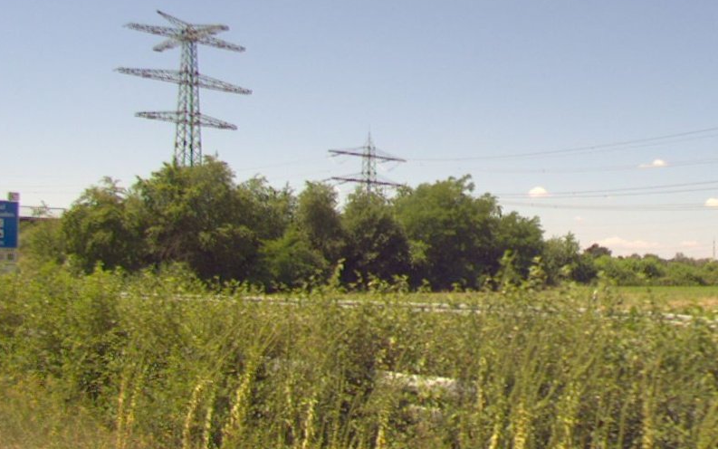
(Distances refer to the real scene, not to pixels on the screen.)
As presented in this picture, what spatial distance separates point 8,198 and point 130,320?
72687mm

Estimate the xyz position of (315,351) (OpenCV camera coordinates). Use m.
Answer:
(-0.30, 0.95, 7.05)

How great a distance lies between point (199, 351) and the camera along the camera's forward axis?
7.62 meters

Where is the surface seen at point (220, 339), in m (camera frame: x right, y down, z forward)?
(-1.01, 0.86, 7.19)

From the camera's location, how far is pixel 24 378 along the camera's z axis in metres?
10.1

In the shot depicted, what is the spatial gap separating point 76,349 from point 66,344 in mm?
393

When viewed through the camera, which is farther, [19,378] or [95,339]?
[19,378]

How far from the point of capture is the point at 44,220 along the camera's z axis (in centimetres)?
8363

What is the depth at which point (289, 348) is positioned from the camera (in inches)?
279

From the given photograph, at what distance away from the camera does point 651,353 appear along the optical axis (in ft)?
13.9

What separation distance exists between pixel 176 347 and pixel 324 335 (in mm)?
2087

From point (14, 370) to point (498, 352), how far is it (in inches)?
248

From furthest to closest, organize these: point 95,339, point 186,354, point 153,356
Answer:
point 95,339 → point 153,356 → point 186,354

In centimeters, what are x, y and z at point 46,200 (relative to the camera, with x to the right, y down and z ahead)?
(-2427, -175, 7849)

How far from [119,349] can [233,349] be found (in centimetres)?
150

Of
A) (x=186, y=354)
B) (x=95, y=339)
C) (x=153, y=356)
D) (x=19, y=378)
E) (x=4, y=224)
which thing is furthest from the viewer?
(x=4, y=224)

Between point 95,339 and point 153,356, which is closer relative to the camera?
point 153,356

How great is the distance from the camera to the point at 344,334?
6178 mm

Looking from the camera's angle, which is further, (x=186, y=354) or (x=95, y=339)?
(x=95, y=339)

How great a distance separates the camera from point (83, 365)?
8.81 m

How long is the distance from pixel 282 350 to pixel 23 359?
4328 millimetres

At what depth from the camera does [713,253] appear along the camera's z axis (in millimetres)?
4335

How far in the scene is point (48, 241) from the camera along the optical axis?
83.6 meters
